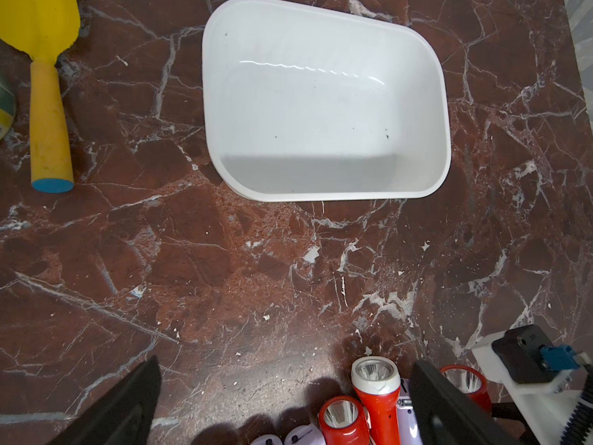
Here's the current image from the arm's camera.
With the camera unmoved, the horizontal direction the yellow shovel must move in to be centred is right.
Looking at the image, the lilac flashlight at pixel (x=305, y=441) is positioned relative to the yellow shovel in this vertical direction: down.
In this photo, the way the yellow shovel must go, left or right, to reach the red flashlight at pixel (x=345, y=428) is right.
